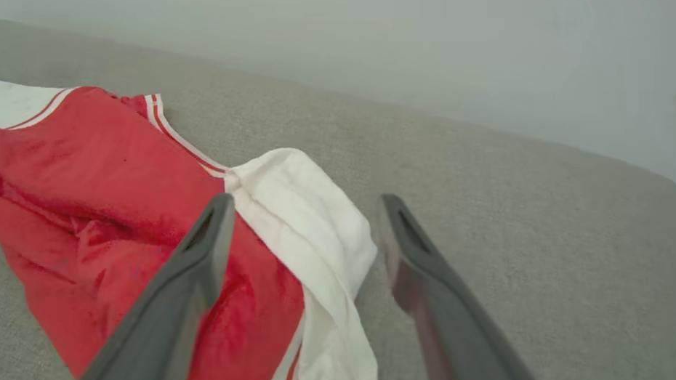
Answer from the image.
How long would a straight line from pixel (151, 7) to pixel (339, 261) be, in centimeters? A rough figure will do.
Around 60 cm.
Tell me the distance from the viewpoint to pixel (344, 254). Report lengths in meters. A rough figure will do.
Around 0.17 m.
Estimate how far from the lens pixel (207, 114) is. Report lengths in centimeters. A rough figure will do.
Around 32 cm.
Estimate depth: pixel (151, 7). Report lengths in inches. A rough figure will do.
Around 22 in.
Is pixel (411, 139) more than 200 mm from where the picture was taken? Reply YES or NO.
YES.
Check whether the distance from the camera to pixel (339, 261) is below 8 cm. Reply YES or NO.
NO.
